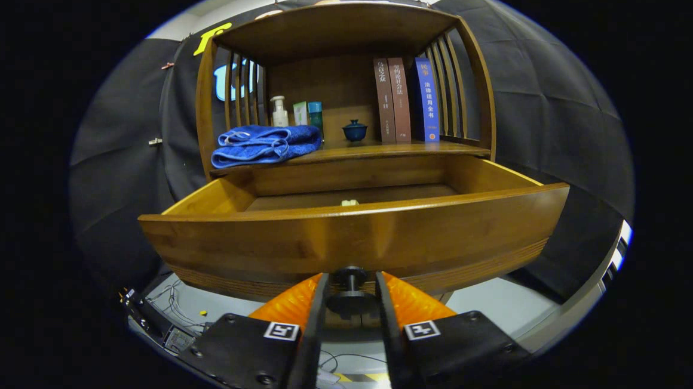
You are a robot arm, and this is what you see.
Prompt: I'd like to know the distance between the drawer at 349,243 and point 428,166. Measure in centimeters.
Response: 34.4 centimeters

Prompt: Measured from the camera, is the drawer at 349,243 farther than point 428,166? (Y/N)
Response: N

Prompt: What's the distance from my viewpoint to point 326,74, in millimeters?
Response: 538 millimeters

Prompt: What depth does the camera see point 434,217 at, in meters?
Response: 0.130 meters

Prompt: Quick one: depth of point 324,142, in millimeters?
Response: 591 millimeters

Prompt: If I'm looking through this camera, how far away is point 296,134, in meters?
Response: 0.319 meters

